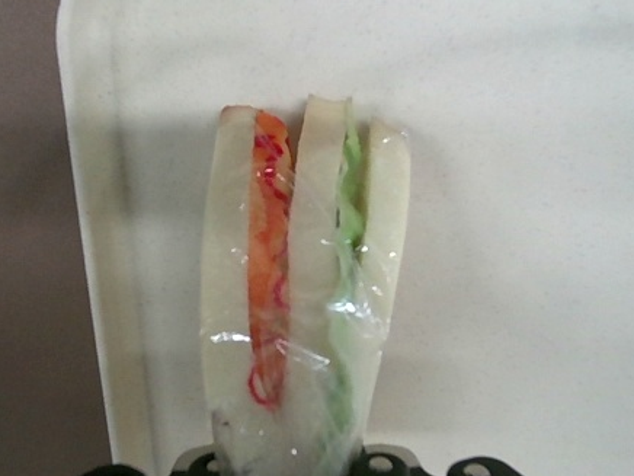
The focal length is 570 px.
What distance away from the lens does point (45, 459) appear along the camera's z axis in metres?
0.219

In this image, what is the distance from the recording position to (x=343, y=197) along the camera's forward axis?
0.138m

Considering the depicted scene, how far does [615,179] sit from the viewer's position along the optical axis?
0.545ft

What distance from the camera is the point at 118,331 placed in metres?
0.196

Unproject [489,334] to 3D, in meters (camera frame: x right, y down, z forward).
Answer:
(0.057, 0.032, 0.185)

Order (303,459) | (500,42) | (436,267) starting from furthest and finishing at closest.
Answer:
(436,267)
(500,42)
(303,459)

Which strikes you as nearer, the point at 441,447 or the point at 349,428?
the point at 349,428

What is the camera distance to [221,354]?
0.117 m

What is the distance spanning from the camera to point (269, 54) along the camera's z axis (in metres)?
0.166

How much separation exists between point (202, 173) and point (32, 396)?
10.9 cm

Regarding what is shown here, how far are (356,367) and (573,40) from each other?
112 mm

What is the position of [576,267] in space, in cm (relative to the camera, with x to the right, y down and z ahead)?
(8.3, 0.9, 17.5)

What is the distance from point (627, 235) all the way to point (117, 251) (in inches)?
6.44

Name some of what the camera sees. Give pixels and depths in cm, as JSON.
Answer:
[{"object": "sandwich", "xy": [300, 320], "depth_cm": 11.7}]

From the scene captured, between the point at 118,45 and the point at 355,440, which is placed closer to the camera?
the point at 355,440

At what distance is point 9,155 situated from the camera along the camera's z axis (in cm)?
18.4

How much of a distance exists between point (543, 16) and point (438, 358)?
11.1cm

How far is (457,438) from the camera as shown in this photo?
0.197 m
